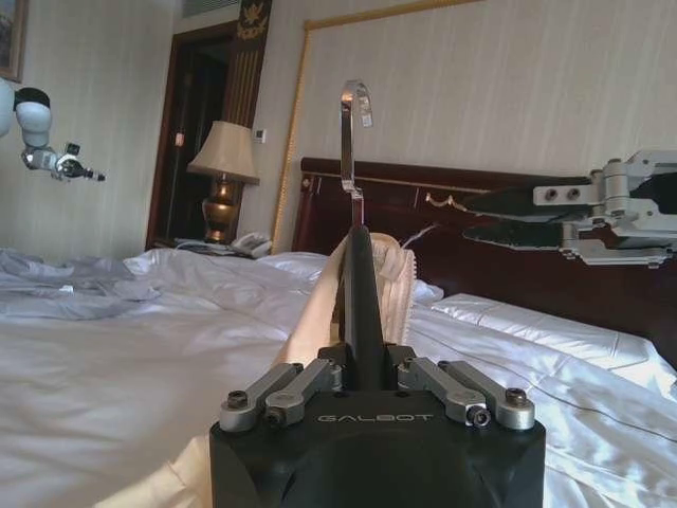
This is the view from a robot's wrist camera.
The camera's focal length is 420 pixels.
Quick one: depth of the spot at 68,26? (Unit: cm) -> About 283.6 cm.
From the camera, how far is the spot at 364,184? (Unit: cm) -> I'd say 214.0 cm.
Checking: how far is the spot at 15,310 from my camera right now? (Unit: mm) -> 807 mm from the camera.
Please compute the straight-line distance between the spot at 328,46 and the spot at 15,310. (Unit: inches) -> Best guess: 83.4 in.
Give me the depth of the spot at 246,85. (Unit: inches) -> 108.4 in, roughly.
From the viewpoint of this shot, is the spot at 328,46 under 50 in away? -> Nope.
